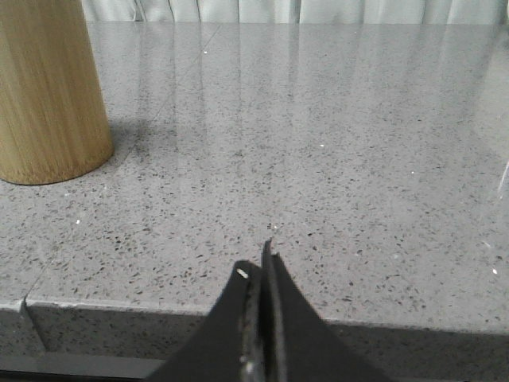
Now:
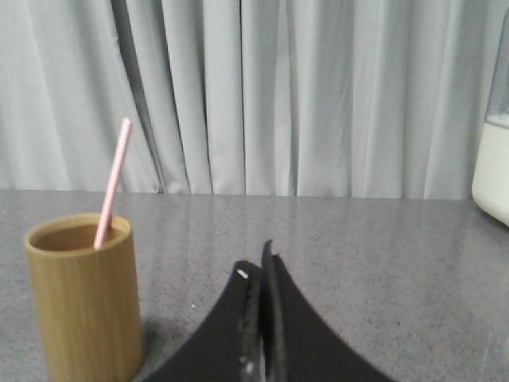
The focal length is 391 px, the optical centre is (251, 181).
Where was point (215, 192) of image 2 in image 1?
[203, 19]
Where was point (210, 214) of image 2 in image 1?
[197, 38]
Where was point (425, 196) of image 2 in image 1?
[449, 22]
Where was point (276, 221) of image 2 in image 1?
[275, 43]
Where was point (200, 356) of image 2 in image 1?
on the gripper
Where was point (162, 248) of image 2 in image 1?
[140, 65]
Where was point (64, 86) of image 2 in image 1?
out of view
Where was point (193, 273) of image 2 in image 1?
[176, 84]
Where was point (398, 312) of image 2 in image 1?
[418, 111]
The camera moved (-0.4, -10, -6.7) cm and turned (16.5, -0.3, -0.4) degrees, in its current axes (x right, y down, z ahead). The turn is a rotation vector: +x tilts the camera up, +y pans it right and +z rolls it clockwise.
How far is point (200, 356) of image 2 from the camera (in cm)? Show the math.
Same point in image 1: it moves with the camera, so can't triangulate
Depth by eye ≈ 6.8 cm
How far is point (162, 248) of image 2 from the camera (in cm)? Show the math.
Same point in image 1: (140, 65)
Lens distortion: small
With the camera's turn undone = (140, 65) rotated by (-16.5, 0.3, 0.4) degrees = (147, 180)
Shift in y = 180 - 248 = -68 px
Pixels from centre = 180 - 181 = -1 px
Depth = (focal length × move down - pixels from centre × move ahead) / shift = (391 × (-10) - (-1) × (-6.7)) / (-68) = (-3910 - 6.7) / (-68) = -3916.7 / (-68) = 57.6 cm
